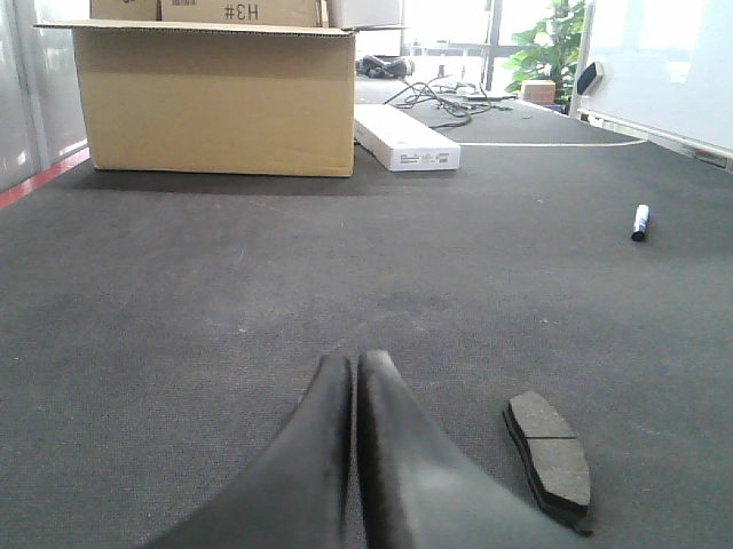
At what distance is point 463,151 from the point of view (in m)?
1.273

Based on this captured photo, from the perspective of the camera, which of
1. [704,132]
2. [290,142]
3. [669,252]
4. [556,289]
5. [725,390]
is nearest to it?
[725,390]

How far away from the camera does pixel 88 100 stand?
37.34 inches

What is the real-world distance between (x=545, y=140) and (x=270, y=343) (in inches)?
45.61

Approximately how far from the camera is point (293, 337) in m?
0.491

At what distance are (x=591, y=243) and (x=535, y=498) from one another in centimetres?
47.9

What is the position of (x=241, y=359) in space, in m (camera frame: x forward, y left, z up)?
(0.457, 0.089, -0.089)

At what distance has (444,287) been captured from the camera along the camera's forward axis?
59.5cm

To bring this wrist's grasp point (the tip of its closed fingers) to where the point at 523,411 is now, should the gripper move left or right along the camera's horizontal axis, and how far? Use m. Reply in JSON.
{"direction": "right", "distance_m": 0.117}

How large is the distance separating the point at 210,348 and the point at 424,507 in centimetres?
42.7

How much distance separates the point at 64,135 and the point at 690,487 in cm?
116.3

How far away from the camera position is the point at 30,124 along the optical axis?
100.6cm

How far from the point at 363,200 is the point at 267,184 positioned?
179 millimetres

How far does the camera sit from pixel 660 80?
1433 millimetres

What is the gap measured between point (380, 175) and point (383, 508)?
0.981 metres

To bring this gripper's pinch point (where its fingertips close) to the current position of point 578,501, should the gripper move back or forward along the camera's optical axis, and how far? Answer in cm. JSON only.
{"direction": "forward", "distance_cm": 19.3}

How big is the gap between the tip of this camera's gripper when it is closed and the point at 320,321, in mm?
402

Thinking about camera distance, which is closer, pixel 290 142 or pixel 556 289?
pixel 556 289

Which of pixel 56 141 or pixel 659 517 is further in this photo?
pixel 56 141

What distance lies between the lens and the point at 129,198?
0.858 meters

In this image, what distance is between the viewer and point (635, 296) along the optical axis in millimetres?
591

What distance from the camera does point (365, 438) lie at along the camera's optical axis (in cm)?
10.2

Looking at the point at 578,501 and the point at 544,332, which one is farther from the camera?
the point at 544,332

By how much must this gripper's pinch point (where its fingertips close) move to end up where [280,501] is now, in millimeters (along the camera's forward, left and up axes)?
(-53, 9, 0)

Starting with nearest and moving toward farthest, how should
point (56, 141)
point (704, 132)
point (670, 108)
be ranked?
point (56, 141) → point (704, 132) → point (670, 108)

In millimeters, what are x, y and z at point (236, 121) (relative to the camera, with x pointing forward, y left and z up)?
(969, 196, 219)

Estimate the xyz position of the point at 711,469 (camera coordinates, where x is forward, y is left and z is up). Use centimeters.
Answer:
(35.7, -22.6, -13.8)
